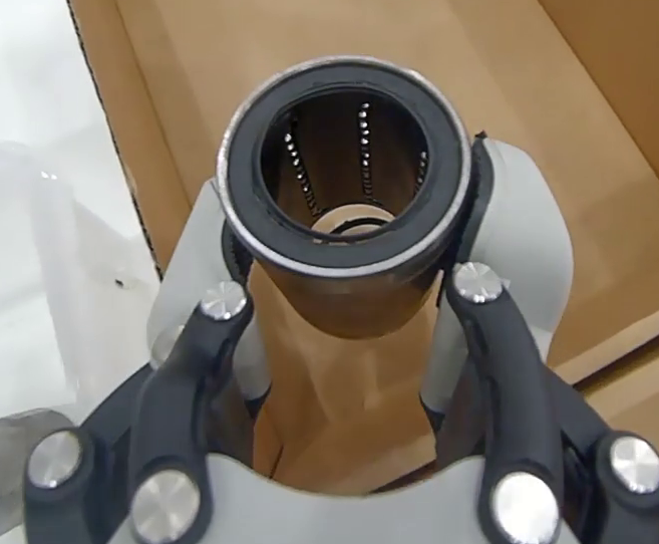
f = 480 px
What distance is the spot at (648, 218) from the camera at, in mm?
201 mm
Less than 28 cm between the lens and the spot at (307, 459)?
yes
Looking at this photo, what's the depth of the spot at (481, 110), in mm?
212 mm
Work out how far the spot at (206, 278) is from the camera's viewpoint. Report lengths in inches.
4.0 in
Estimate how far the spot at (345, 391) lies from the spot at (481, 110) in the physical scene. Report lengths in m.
0.137 m
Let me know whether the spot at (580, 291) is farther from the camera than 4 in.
yes
